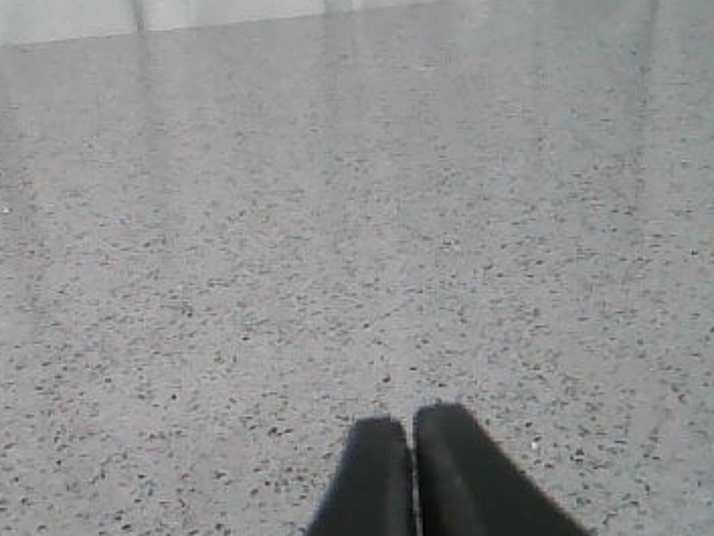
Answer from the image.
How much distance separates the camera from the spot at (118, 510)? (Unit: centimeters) 25.8 centimeters
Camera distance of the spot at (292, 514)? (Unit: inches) 9.9 inches
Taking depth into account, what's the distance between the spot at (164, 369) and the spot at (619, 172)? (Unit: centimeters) 22.0 centimeters
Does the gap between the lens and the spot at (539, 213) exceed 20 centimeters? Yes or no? yes
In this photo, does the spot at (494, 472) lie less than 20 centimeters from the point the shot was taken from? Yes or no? yes
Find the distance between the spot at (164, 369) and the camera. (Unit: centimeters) 31.6 centimeters
